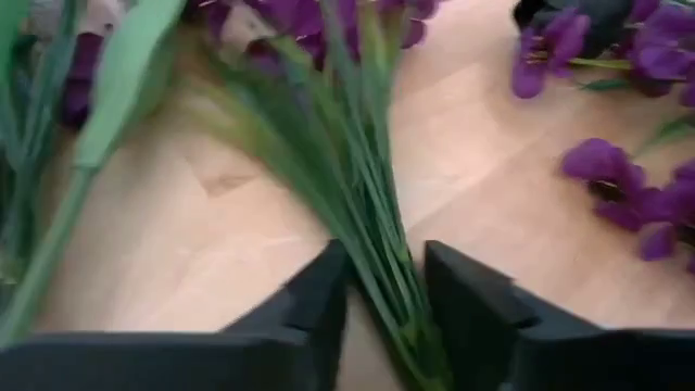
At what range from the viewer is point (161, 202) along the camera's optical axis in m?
0.110

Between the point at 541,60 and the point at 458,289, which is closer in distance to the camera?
the point at 458,289

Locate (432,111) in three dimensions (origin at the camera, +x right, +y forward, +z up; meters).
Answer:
(0.033, 0.139, 0.035)

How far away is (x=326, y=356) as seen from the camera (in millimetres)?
75

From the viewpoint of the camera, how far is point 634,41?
13.9 centimetres

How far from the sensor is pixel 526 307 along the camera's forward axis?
64 mm

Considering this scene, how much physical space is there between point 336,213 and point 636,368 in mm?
79

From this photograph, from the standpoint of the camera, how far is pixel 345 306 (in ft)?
0.329

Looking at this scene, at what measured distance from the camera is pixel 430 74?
15.0cm

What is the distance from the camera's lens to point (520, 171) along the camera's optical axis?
12.7cm

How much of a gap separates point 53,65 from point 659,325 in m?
0.202

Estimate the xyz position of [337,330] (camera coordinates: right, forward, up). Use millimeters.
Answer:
(-3, 85, -32)

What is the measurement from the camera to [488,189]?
123 mm

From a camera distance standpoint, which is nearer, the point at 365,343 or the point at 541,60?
the point at 365,343

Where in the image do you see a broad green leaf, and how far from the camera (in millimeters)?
[119,75], 98 millimeters

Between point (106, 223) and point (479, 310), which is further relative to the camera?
point (106, 223)

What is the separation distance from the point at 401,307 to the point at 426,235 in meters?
0.027

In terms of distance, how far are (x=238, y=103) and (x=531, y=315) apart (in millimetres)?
107
